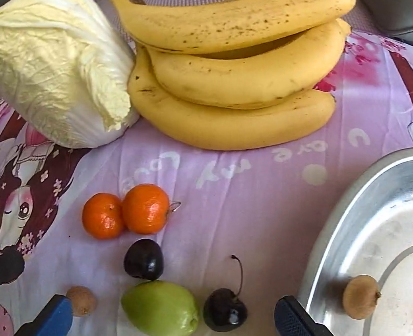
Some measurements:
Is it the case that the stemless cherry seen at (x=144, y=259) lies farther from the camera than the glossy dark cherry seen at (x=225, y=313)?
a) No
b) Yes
b) Yes
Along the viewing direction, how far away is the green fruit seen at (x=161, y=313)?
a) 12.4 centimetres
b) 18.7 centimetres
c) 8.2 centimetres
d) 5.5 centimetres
a) 12.4 centimetres
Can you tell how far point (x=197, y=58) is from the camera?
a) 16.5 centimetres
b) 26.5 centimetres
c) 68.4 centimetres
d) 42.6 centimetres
a) 16.5 centimetres
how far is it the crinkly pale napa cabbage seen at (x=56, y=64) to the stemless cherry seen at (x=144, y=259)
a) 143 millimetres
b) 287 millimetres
a) 143 millimetres
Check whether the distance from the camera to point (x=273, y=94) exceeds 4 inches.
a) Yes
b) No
a) Yes
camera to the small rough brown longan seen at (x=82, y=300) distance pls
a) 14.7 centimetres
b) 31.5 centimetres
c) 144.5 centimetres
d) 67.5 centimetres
a) 14.7 centimetres
